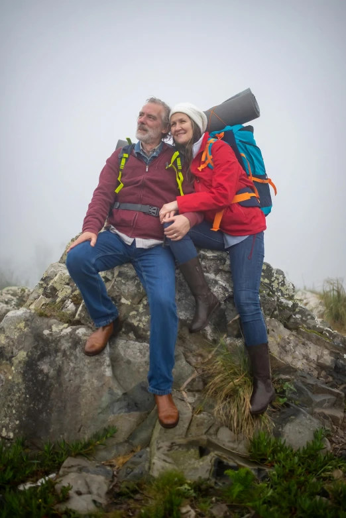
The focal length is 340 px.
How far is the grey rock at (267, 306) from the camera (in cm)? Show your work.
Opposite edges: (266, 294), (266, 317)
Physical span ≈ 35.2 cm
Apparent span = 317 − 294 = 23 px
Depth = focal length × physical span ÷ apparent span = 340 × 35.2 ÷ 23 = 520.3 cm
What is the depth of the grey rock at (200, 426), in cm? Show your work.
Opposite edges: (186, 436), (214, 418)
Physical span ≈ 39.3 cm
Apparent span = √((214 − 186)² + (436 − 418)²) = 33 px
Depth = focal length × physical span ÷ apparent span = 340 × 39.3 ÷ 33 = 404.9 cm
